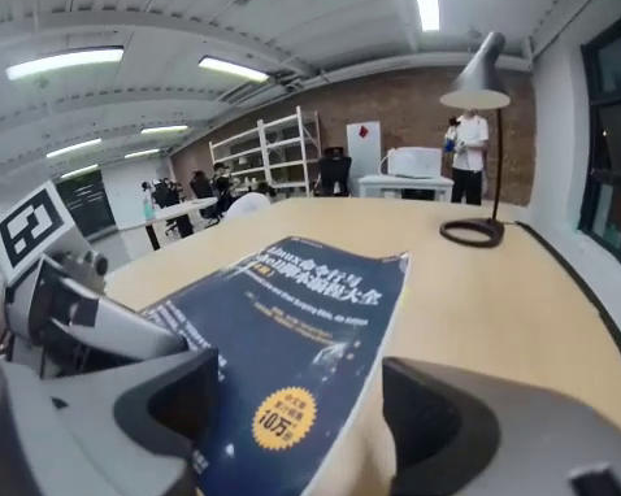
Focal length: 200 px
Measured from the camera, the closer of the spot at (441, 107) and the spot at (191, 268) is the spot at (191, 268).
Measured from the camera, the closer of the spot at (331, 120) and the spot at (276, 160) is the spot at (331, 120).
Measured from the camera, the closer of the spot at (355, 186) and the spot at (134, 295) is the spot at (134, 295).
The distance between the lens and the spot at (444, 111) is 2.5 m.
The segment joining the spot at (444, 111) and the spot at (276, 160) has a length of 3.5 m.
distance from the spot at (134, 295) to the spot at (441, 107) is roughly 4.0 m
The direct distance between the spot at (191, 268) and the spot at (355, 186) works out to 3.1 m.
